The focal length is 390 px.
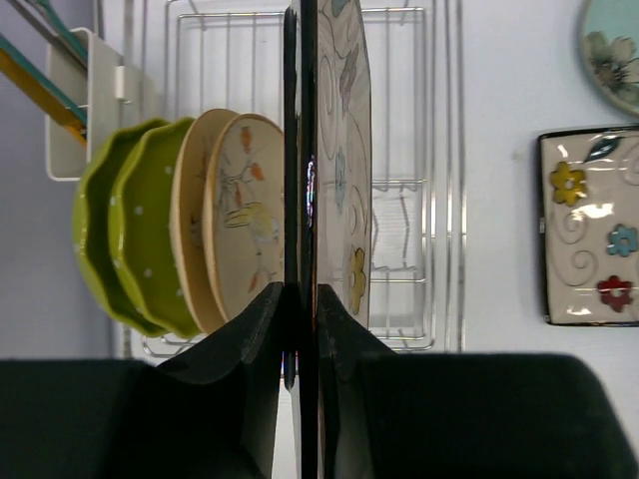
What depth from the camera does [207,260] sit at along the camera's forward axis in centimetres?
25.8

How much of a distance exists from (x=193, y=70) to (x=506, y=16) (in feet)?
1.211

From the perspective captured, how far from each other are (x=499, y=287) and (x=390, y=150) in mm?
199

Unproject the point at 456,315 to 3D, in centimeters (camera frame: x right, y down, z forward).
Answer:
(16.0, 8.0, 44.2)

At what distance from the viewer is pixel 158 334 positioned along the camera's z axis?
32.9 cm

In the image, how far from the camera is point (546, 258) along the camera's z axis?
418mm

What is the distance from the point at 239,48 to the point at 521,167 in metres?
0.355

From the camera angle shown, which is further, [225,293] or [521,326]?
[521,326]

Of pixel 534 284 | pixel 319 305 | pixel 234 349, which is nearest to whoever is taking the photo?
pixel 234 349

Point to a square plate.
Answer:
(339, 150)

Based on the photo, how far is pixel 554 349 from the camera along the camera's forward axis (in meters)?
0.434

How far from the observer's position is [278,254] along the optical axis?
30.6 centimetres

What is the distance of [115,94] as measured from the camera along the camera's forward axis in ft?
1.136

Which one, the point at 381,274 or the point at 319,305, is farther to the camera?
the point at 381,274

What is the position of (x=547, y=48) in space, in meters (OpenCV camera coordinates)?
(0.264, -0.224, 0.439)

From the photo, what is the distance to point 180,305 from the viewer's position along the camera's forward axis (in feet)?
1.081

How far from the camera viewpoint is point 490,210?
0.441 meters

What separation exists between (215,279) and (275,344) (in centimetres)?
15.2
